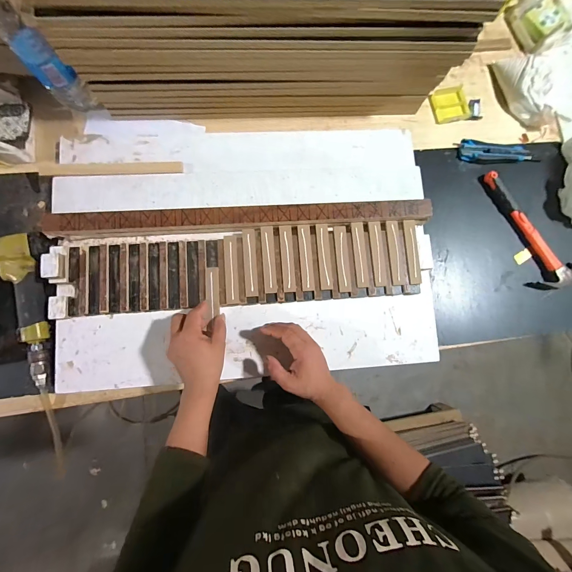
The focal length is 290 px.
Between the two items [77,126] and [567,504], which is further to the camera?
[567,504]

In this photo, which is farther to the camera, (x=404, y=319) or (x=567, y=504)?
(x=567, y=504)

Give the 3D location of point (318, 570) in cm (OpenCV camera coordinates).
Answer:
(2.3, 20.1, 20.8)

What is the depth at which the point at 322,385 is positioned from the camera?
436 mm

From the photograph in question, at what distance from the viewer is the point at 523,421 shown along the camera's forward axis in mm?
1403

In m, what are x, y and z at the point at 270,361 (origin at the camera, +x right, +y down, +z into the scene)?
(-0.024, 0.113, 0.438)

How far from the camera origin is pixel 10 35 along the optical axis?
409mm

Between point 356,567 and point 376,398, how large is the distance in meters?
1.22

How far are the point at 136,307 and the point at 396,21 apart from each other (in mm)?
583

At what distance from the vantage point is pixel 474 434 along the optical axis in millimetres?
1072

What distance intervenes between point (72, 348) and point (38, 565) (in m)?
1.31

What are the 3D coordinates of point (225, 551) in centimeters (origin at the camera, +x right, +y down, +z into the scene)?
(-4.6, 20.0, 22.2)

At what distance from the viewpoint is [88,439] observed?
123.4 centimetres

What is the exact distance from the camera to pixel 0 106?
0.50 metres

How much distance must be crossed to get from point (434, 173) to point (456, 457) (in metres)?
1.03

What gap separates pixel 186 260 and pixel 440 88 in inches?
23.48

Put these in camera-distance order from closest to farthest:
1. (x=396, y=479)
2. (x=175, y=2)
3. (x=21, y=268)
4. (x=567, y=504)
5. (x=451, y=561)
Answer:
(x=451, y=561), (x=396, y=479), (x=175, y=2), (x=21, y=268), (x=567, y=504)

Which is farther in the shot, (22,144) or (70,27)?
(22,144)

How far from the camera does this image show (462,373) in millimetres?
1326

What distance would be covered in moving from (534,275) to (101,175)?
78.8 centimetres

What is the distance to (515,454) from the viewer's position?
1.42 m

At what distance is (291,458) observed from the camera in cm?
35.0

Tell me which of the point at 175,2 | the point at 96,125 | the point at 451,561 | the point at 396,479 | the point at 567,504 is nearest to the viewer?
the point at 451,561
